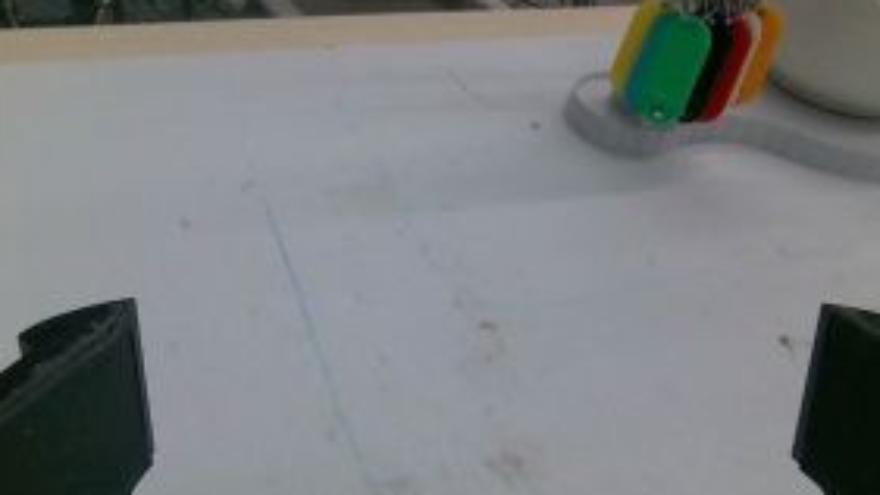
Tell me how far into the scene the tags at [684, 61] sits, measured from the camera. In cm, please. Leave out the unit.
28.8
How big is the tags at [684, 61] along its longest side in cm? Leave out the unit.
6.6
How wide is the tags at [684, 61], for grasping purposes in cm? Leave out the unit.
4.5
